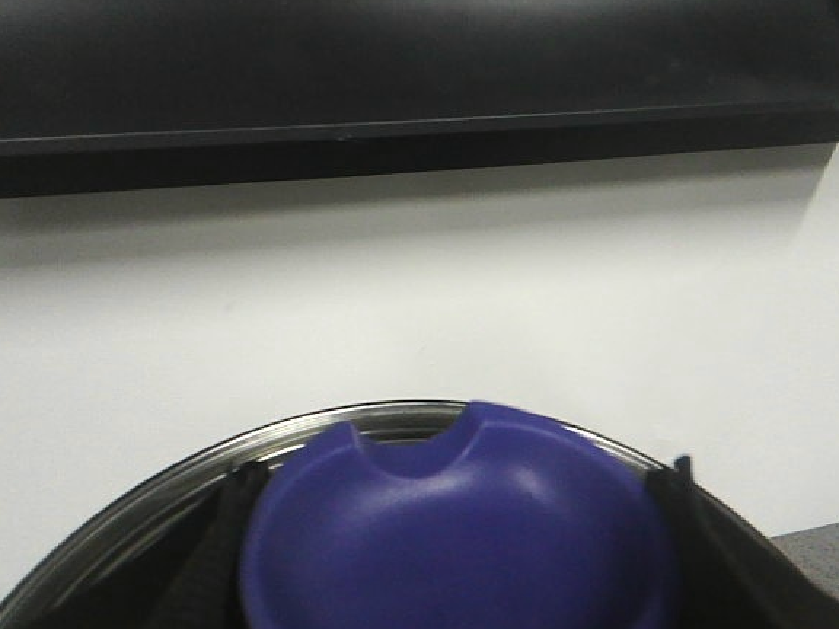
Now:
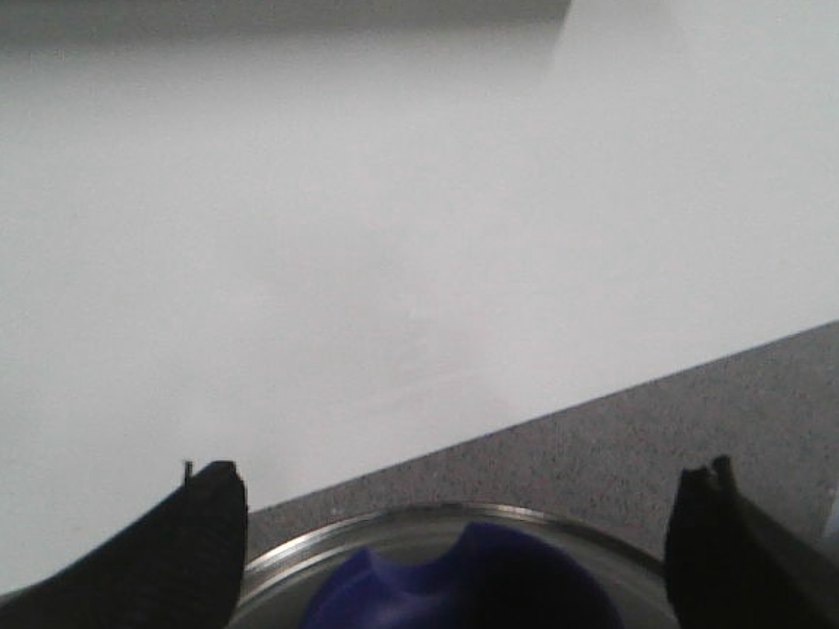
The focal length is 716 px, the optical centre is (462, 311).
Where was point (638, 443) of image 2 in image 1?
out of view
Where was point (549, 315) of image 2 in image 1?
[783, 446]
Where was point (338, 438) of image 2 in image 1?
hidden
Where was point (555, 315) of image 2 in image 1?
[789, 447]
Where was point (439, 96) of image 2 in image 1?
[698, 257]
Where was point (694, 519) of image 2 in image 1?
on the gripper
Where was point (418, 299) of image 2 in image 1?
[665, 425]
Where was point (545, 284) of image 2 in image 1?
[781, 418]
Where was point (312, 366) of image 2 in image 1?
hidden
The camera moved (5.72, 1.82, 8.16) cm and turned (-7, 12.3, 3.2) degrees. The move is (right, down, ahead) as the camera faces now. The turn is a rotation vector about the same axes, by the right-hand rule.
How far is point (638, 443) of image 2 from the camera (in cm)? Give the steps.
Match in image 1: out of view, so can't triangulate
Estimated depth ≈ 47.4 cm
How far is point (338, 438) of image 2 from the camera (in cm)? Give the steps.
Match in image 1: hidden, so can't triangulate
Estimated depth ≈ 43.8 cm
